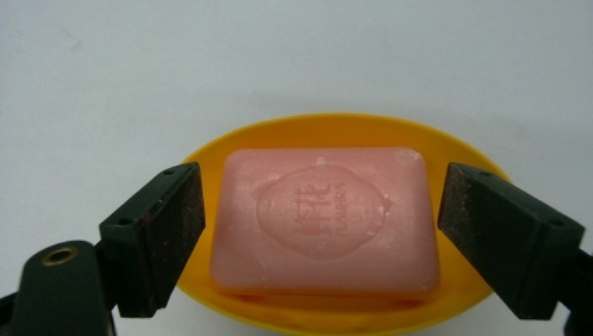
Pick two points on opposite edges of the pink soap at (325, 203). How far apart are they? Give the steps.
Real size ≈ 4.9 cm
Edges: (325, 149), (325, 293)
Size in pixels = 293 - 149 = 144 px
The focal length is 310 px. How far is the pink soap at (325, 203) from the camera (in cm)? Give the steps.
Depth = focal length · real size / size in pixels = 310 · 4.9 / 144 = 10.5 cm
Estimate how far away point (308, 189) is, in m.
0.11
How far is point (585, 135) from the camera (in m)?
0.16
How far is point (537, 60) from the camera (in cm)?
17.7
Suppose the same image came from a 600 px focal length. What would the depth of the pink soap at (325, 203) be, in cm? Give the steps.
Depth = focal length · real size / size in pixels = 600 · 4.9 / 144 = 20.4 cm
